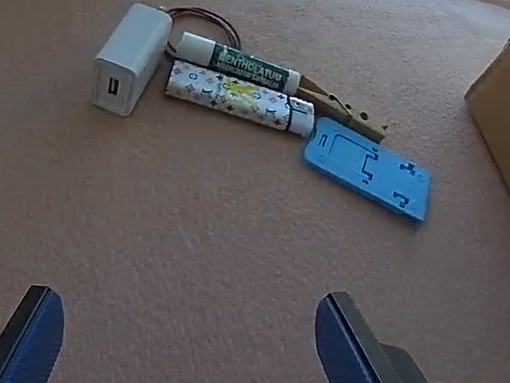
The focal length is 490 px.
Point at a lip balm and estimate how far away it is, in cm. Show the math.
Position in the image: (193, 83)
Edge pixels: (169, 76), (314, 122)
Apparent size = sqrt((314 - 169)^2 + (122 - 76)^2) = 152 px
Physical size: about 8.2 cm
Distance = focal length * physical size / apparent size = 490 * 8.2 / 152 = 26.4 cm
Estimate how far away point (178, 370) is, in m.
0.187
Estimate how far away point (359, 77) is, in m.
0.310
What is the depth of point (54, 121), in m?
0.238
